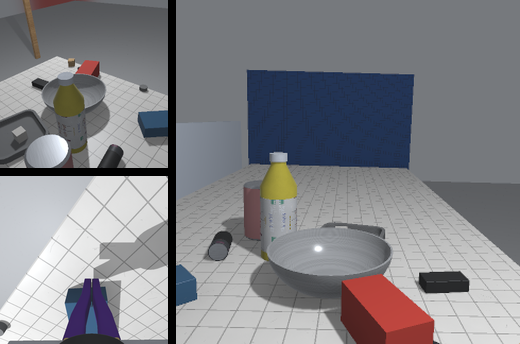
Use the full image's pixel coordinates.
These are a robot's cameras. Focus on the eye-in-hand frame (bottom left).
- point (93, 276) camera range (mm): 181
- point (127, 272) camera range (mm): 175
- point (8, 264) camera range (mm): 956
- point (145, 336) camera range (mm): 240
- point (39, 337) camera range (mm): 253
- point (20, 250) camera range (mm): 897
